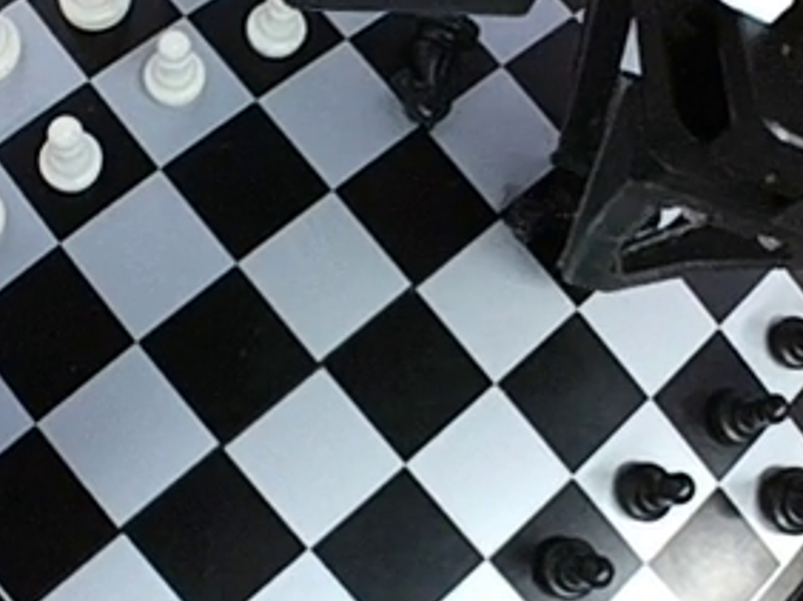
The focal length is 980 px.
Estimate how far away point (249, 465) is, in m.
0.23
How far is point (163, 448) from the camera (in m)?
0.23
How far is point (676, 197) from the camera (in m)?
0.18
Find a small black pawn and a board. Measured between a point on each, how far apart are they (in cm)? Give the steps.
Small black pawn: pixel (650, 491), depth ≈ 24.2 cm
Board: pixel (246, 428), depth ≈ 23.2 cm
Offset across the image ≈ 10.2 cm
Depth offset = 24.2 - 23.2 = 1.0 cm
Distance = sqrt(offset across the image^2 + depth offset^2) = sqrt(10.2^2 + 1.0^2) = 10.2 cm
